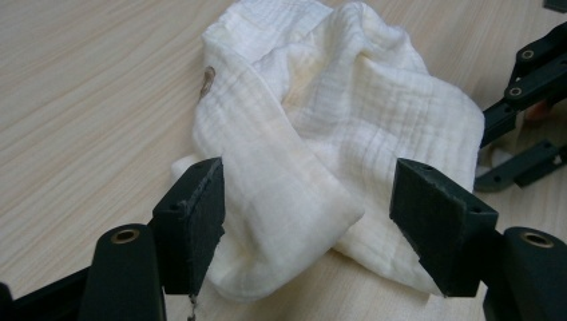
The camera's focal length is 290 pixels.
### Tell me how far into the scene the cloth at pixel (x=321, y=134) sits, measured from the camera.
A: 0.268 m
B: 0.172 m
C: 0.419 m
B

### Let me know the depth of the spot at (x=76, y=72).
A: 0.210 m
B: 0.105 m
A

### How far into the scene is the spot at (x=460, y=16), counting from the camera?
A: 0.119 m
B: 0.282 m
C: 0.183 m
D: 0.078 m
B

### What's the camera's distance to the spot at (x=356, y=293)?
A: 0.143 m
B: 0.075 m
A

